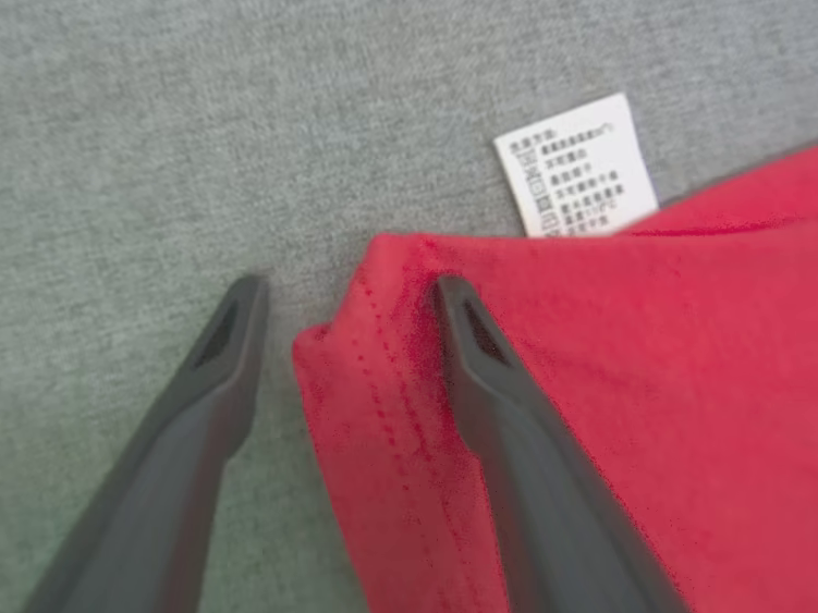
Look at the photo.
From the lens, the white care label is about 10 cm away.
Measured in 3D, the distance from the red garment @ (790, 346) to the white care label @ (572, 156) is 6 cm.
